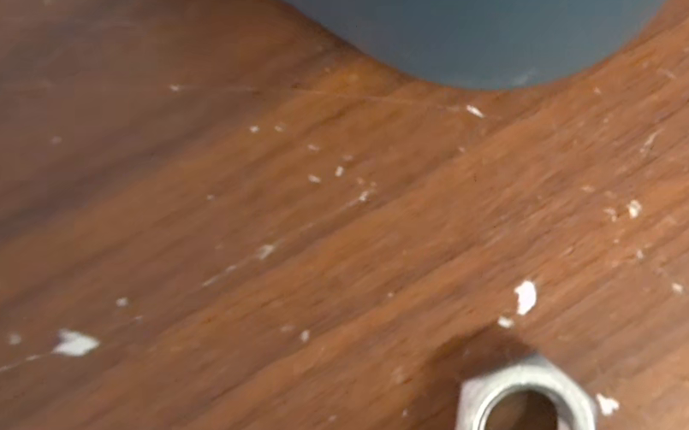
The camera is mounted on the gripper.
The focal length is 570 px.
camera range to pixel (498, 227): 104 millimeters.
camera range to pixel (238, 384): 110 millimeters.
camera range to pixel (605, 124): 103 millimeters.
camera range to pixel (264, 236): 113 millimeters.
camera range to pixel (616, 183): 101 millimeters.
